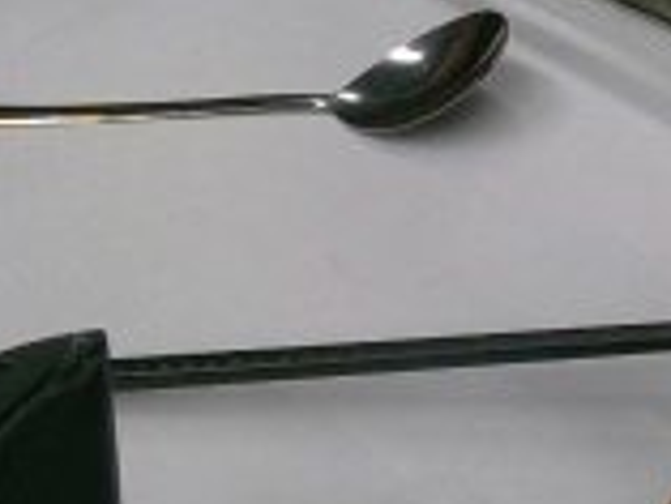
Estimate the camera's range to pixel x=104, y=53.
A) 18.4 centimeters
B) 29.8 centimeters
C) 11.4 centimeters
B) 29.8 centimeters
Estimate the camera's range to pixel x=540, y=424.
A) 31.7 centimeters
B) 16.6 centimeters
B) 16.6 centimeters
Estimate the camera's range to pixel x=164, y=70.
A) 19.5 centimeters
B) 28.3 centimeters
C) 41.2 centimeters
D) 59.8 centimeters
B) 28.3 centimeters
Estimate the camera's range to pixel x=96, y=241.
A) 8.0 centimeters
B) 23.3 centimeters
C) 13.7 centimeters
B) 23.3 centimeters
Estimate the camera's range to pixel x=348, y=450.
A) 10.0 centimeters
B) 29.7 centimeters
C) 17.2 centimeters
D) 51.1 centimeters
C) 17.2 centimeters
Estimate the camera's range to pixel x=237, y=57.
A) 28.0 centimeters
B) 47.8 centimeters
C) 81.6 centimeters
A) 28.0 centimeters
